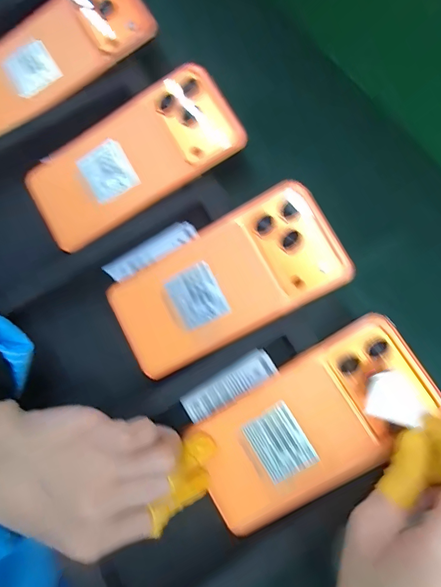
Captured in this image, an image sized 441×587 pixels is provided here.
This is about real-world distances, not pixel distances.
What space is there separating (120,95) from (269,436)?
28.4 centimetres

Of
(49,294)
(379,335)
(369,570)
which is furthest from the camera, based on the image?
(49,294)

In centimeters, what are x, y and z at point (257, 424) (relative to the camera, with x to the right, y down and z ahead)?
(2.5, 8.8, 27.1)

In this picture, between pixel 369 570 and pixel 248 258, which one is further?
pixel 248 258

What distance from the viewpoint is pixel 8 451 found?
21.7 cm

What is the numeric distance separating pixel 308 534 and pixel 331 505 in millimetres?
25

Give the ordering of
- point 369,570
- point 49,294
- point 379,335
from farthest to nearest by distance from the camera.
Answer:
point 49,294
point 379,335
point 369,570

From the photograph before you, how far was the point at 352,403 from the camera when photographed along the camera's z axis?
26.2cm

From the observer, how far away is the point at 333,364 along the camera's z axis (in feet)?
0.854

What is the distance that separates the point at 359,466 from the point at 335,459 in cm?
1.5

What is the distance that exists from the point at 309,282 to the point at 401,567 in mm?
155

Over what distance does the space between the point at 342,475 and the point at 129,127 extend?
0.295m

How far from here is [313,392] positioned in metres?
0.267

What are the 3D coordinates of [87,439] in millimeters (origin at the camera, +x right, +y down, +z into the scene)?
(-73, 80, 217)

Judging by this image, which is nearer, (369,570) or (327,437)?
(369,570)

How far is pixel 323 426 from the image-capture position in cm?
26.8

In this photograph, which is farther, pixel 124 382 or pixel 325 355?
pixel 124 382

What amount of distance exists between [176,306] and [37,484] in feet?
0.438

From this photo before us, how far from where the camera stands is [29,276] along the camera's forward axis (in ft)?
0.936

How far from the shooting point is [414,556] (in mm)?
190

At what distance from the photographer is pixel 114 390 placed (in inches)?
11.28

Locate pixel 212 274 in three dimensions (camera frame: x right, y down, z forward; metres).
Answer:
(-0.006, -0.014, 0.278)

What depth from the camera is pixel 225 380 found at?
0.292 metres
